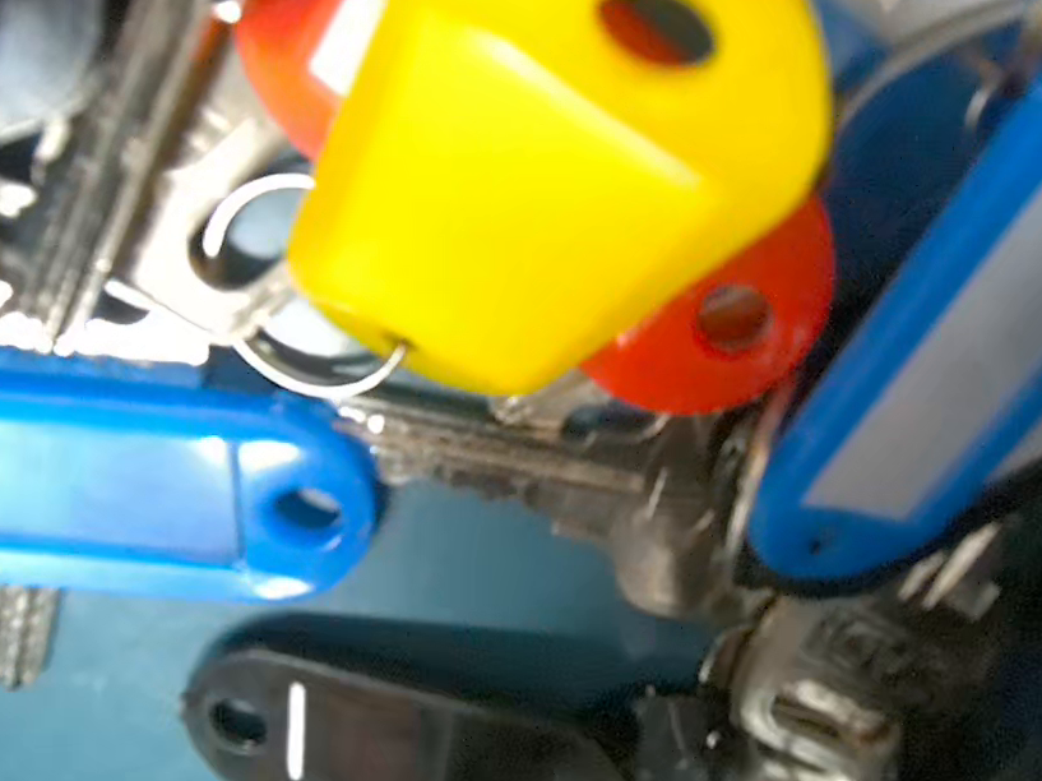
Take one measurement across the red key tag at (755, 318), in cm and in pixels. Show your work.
Physical size: about 1.7 cm
Opposite edges: (637, 405), (834, 261)
Size in pixels = sqrt((834 - 637)^2 + (405 - 261)^2) = 244 px
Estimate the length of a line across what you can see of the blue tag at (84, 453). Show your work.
Physical size: about 2.0 cm
Opposite edges: (70, 587), (94, 365)
Size in pixels = sqrt((94 - 70)^2 + (587 - 365)^2) = 223 px
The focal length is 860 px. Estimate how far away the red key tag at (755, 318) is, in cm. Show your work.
Distance = focal length * physical size / size in pixels = 860 * 1.7 / 244 = 6.0 cm
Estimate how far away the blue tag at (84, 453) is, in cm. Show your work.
Distance = focal length * physical size / size in pixels = 860 * 2.0 / 223 = 7.7 cm
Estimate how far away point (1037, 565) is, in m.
0.079
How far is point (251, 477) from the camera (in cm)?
7.5
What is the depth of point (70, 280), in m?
0.067
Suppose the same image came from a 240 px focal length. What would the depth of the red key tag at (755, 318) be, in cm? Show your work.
Distance = focal length * physical size / size in pixels = 240 * 1.7 / 244 = 1.7 cm
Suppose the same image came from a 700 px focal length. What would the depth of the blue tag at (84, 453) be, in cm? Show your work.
Distance = focal length * physical size / size in pixels = 700 * 2.0 / 223 = 6.3 cm
